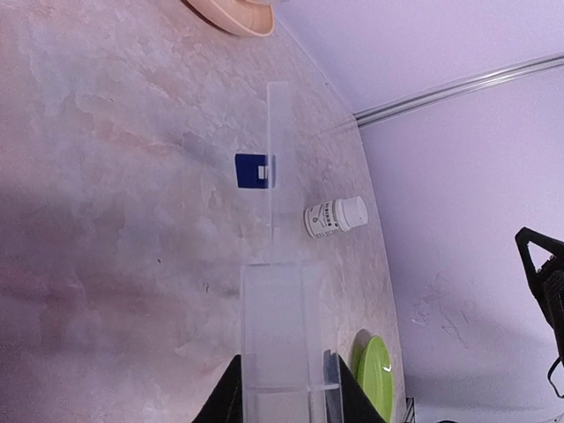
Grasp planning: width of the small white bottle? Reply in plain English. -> About 3.2 cm across.
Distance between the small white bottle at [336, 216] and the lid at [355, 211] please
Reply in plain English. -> About 2.0 cm, straight-line.
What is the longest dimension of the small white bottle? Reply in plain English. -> close to 6.4 cm
